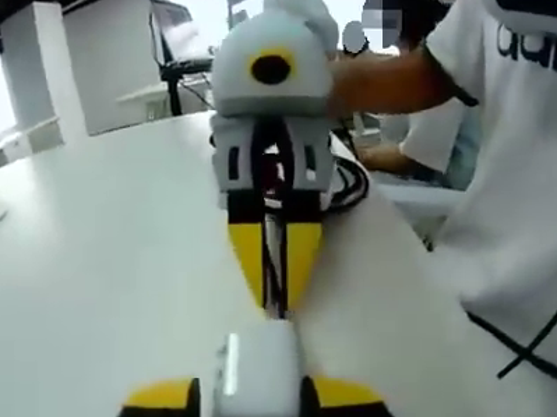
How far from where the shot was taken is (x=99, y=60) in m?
3.984

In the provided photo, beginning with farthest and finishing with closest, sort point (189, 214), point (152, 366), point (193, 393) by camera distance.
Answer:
point (189, 214)
point (152, 366)
point (193, 393)

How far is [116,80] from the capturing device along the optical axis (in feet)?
13.814

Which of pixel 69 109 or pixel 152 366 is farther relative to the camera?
pixel 69 109

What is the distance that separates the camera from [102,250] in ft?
0.783

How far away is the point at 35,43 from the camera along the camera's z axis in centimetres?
260.7

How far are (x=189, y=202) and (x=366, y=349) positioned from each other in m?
0.230

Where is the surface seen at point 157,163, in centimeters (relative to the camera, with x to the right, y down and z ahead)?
(-18.4, -7.2, 42.2)

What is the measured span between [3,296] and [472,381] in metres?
0.383

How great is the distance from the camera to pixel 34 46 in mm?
2624

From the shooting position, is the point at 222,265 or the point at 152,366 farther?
the point at 222,265

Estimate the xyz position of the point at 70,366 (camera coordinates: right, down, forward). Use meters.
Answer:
(-0.131, 0.098, 0.132)

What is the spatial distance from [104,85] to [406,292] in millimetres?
5581

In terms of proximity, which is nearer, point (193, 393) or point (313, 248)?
point (193, 393)

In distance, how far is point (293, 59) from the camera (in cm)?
16.1

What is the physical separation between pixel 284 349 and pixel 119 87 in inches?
214.50

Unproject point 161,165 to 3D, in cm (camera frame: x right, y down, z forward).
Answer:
(-17.4, -6.9, 41.6)

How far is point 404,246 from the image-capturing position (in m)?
0.223

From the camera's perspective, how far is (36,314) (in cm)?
16.7

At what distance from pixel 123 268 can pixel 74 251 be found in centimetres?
7.9

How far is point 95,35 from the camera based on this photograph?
3.746 meters

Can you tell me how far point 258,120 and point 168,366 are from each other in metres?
0.169

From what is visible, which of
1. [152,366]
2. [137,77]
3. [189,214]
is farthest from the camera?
[137,77]
